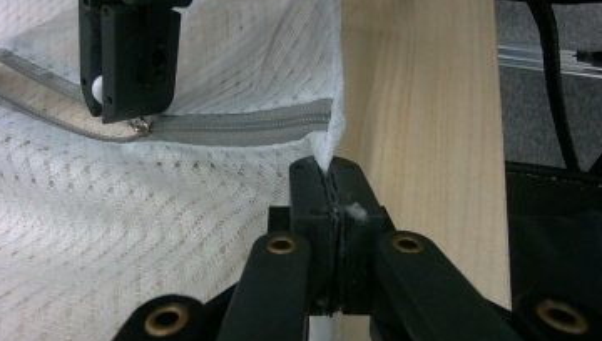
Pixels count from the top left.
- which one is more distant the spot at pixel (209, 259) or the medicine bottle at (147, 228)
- I don't see any medicine bottle in this image.
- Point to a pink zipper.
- This photo doesn't show any pink zipper.
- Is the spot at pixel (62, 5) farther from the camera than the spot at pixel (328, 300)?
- Yes
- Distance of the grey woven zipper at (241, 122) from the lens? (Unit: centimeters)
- The camera is 14.1 centimeters from the grey woven zipper at (241, 122).
